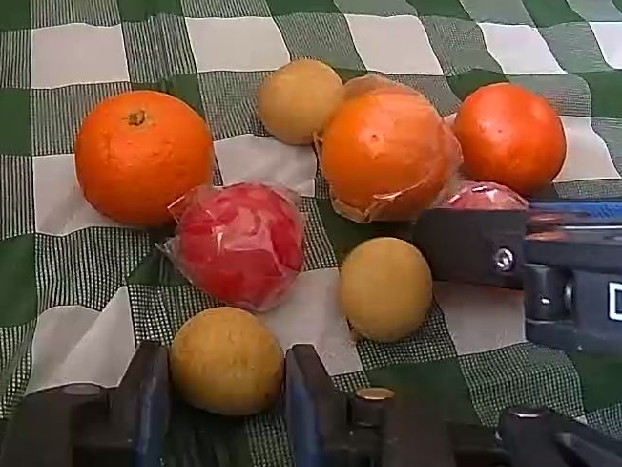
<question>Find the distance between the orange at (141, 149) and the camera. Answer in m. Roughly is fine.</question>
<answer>0.18 m</answer>
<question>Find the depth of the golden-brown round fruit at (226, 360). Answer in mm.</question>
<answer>146 mm</answer>
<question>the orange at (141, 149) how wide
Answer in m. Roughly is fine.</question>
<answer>0.04 m</answer>
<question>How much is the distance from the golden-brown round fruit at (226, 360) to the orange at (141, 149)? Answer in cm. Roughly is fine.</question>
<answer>6 cm</answer>
